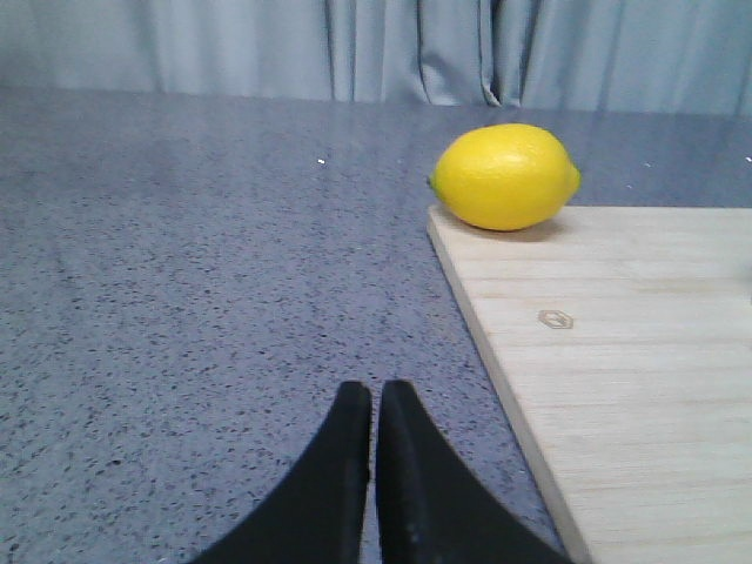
Question: Which side of the image has the board seen at (606, 314) in it, right or left?
Answer: right

Question: Would someone who claims the lemon lies left of the image centre be mistaken?
Answer: yes

Question: Would the lemon be in the half of this photo touching the neighbouring image if the neighbour went on the left?
Answer: no

